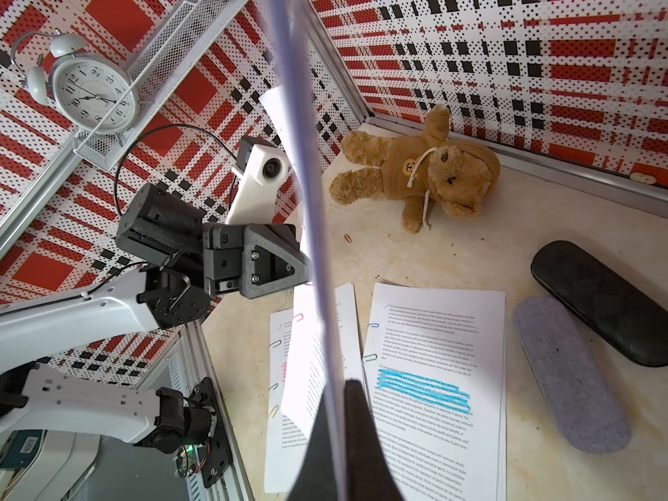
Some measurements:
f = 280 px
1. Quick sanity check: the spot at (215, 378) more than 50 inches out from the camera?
No.
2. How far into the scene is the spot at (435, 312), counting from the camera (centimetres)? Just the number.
45.9
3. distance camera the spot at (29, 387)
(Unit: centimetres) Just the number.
36.7
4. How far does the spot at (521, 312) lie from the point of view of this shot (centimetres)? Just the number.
36.6
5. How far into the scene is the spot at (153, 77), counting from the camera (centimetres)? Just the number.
51.7
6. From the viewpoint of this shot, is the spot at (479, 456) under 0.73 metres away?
Yes.
